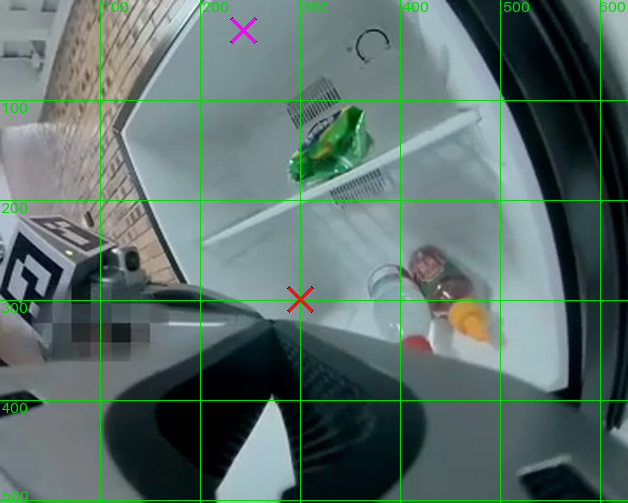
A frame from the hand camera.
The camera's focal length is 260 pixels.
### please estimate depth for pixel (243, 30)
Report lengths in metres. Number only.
0.196

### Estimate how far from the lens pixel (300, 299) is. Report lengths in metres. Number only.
0.475

